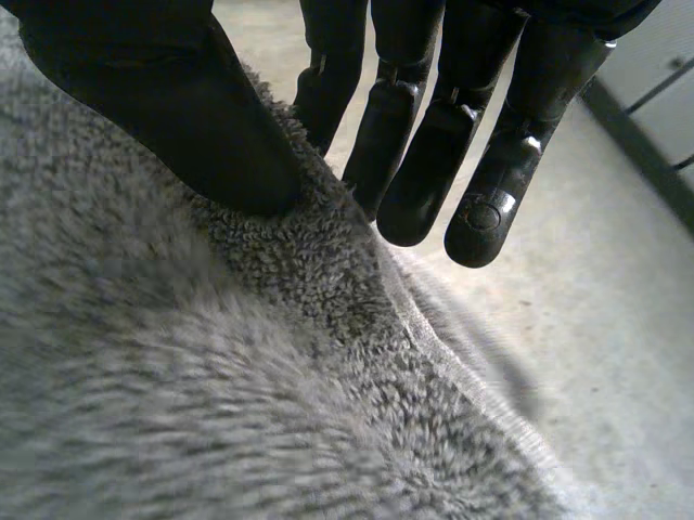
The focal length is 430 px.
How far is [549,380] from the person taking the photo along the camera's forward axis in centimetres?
74.2

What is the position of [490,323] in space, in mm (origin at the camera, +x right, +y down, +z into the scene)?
(260, 118, 751)

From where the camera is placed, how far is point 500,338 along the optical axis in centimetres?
74.4

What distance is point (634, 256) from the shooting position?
103.8cm

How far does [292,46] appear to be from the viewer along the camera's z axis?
2.889 ft

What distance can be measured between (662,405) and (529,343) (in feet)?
1.048

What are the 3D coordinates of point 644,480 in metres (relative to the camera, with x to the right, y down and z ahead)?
(0.510, 0.380, 0.716)

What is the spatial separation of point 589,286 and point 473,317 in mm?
346

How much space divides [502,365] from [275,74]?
0.677 metres

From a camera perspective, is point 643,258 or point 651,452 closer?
point 651,452

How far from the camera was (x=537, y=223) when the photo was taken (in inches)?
36.91

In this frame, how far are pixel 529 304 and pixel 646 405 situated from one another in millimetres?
296

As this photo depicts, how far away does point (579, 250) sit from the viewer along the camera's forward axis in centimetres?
95.4

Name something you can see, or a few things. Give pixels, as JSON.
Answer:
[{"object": "towel", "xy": [196, 369]}]

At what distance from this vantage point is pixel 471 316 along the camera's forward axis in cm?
74.3

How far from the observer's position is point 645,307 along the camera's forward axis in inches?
37.70
